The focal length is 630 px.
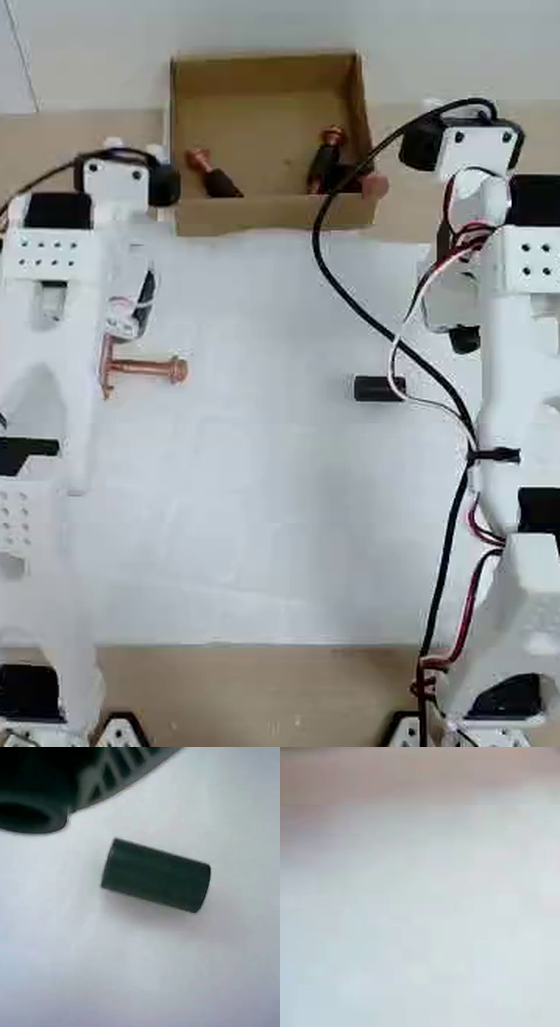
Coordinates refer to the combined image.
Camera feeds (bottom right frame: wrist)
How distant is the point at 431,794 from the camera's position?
0.160 meters

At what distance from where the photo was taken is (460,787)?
6.22 inches

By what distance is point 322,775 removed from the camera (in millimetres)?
163

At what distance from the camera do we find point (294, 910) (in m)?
0.176

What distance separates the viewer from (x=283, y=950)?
18.1 centimetres

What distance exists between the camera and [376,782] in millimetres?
161
